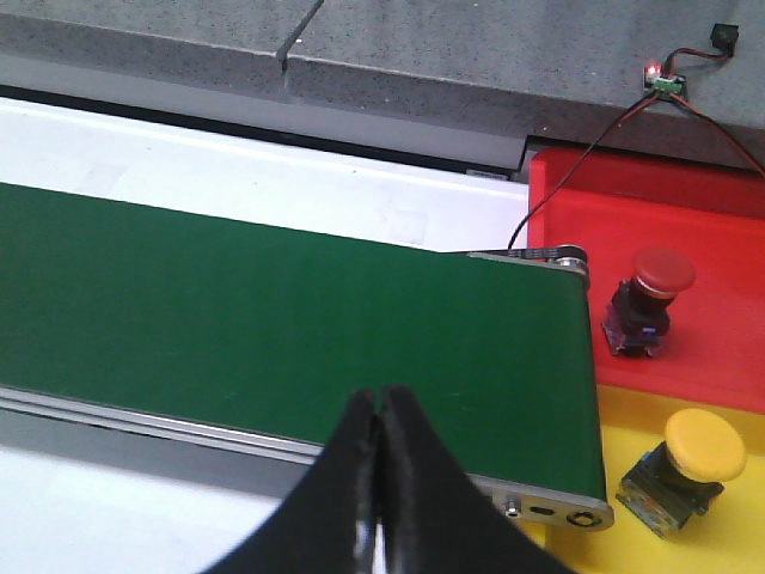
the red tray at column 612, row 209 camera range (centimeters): 53.0
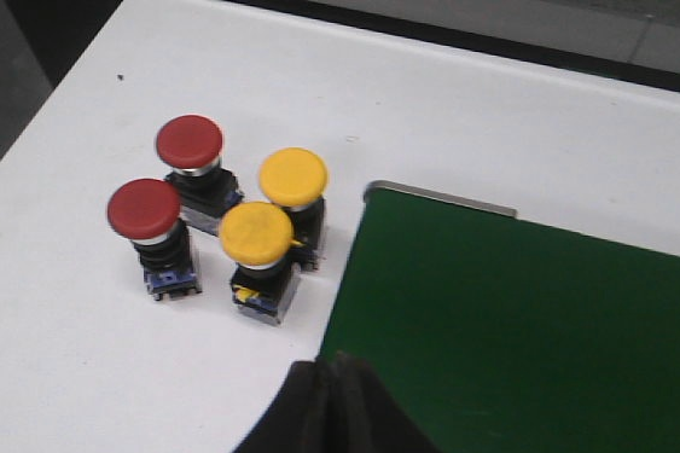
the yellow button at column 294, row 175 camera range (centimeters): 31.8
